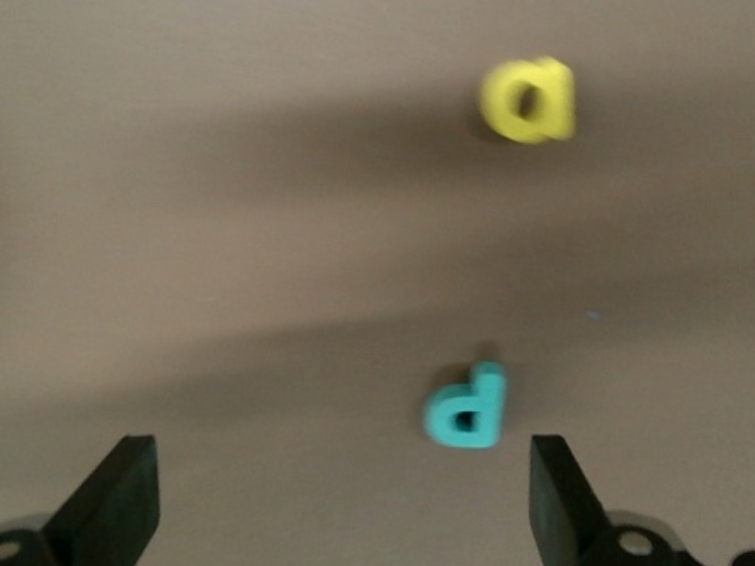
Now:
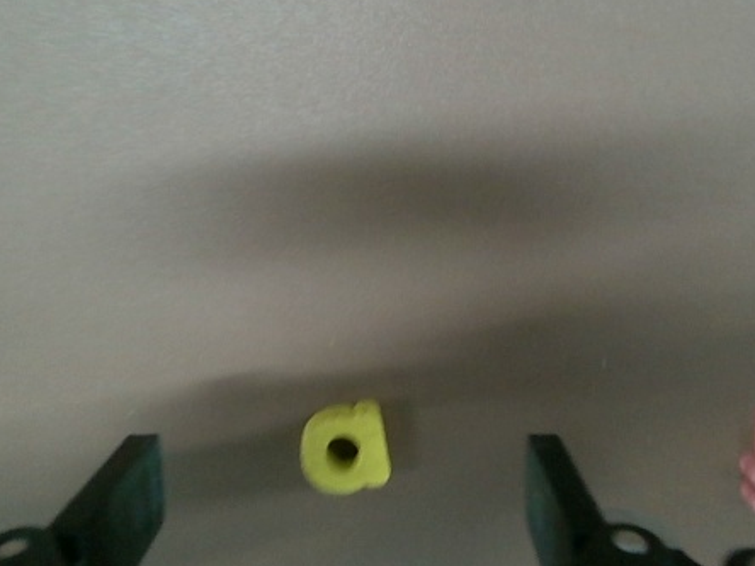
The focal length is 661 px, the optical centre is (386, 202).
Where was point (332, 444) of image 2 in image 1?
[515, 98]
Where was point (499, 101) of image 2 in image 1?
out of view
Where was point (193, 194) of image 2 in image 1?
out of view
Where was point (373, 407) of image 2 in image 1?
[558, 62]
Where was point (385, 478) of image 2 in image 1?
[564, 131]
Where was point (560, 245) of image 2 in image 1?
out of view
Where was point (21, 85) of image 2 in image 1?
out of view
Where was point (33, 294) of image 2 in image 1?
out of view
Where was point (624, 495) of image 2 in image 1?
out of view
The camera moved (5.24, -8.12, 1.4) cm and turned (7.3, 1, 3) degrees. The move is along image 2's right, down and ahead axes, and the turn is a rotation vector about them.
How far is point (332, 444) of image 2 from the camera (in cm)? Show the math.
Match in image 1: (515, 98)
Lens distortion: small
With the camera's turn undone = (515, 98) rotated by (-7.3, -1, -3) degrees = (498, 177)
Disparity in y = 177 - 444 = -267 px
Pixels from centre = 177 - 202 = -25 px
Depth = (focal length · move down - pixels from centre · move ahead) / disparity = (661 · (-8.12) - (-25) · 1.4) / (-267) = (-5367.32 - (-35)) / (-267) = -5332.32 / (-267) = 20.0 cm
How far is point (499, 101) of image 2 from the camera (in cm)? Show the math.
Match in image 1: out of view, so can't triangulate
Depth by eye ≈ 18.7 cm
